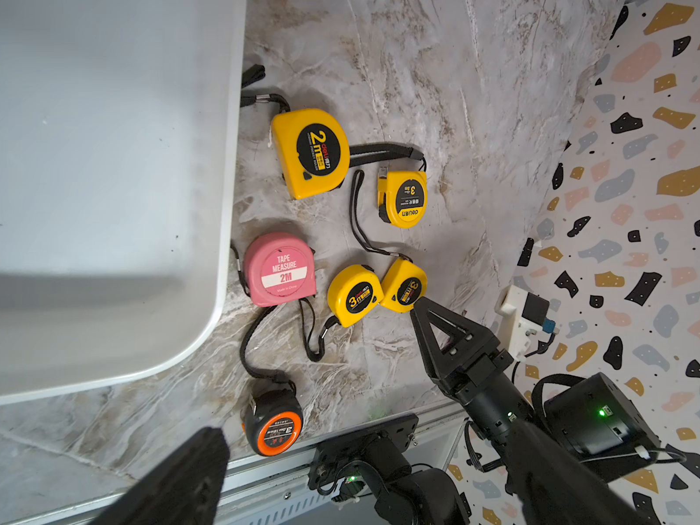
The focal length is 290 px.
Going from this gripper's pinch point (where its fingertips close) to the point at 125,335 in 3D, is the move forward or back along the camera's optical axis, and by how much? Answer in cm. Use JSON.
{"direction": "forward", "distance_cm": 10.5}

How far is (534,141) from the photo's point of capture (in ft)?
1.413

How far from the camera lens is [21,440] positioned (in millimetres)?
212

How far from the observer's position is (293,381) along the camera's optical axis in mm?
329

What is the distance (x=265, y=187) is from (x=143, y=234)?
8.9 cm

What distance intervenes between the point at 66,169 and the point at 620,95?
2.385ft

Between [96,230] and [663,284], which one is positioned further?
[663,284]

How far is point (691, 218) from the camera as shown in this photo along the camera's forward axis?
16.05 inches

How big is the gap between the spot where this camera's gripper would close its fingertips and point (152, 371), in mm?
149

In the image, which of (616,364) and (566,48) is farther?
(616,364)

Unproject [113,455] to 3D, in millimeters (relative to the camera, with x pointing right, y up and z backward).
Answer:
(-194, -149, -250)

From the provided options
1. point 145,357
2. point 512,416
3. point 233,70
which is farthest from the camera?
point 512,416

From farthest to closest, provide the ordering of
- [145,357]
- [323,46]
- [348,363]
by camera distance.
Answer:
[348,363] > [323,46] > [145,357]

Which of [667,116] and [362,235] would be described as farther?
[667,116]

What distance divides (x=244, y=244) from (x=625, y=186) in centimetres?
59.8

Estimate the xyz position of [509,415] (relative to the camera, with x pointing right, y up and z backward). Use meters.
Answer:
(0.150, -0.135, -0.264)

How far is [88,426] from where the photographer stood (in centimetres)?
23.2

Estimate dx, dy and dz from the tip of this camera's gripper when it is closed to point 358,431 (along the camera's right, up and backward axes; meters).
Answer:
(0.007, -0.177, -0.327)

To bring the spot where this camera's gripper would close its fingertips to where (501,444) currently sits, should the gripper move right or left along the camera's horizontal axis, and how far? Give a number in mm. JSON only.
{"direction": "right", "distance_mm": 140}

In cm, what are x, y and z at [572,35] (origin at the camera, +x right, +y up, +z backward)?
(30.6, 29.2, -39.6)

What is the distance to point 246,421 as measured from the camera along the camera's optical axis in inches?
11.37

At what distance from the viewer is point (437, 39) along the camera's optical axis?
28.7cm

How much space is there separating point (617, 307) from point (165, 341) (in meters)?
0.628

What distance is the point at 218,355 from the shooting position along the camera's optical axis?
0.271m

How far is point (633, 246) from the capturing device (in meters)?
0.455

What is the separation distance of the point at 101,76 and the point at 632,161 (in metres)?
0.673

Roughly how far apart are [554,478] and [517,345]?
0.851ft
